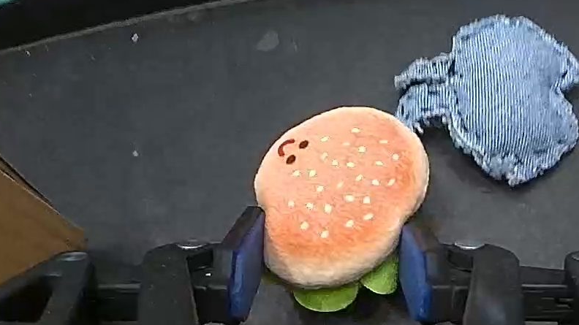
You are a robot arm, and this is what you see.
(1) Someone sharing the camera's viewpoint is told to glance toward the black tray near <136, 93>. With 12 o'clock straight ahead, should they glance nearer 9 o'clock or 3 o'clock? Return JSON.
Solution: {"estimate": "9 o'clock"}
(2) Which side edge, right or left, could the blue-grey cloth near <501, 83> reach only after the longer sideways trip? Return JSON.
Solution: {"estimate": "left"}
(3) Trimming one side off the image so that the blue-grey cloth near <501, 83> is cut out, which side goes, the right or left? Return JSON.
Solution: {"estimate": "right"}
